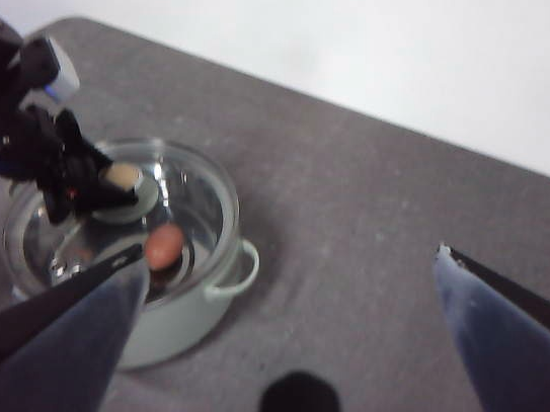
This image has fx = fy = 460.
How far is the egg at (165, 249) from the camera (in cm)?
51.9
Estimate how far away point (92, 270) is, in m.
0.108
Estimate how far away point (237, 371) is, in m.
0.521
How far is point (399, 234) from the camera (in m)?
0.687
